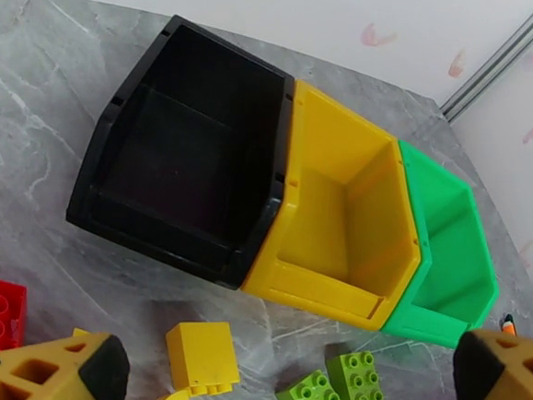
TCP advance needed to reach the black bin @ [96, 182]: 0.12 meters.
the yellow bin @ [323, 288] fingertip range: 0.17 meters.
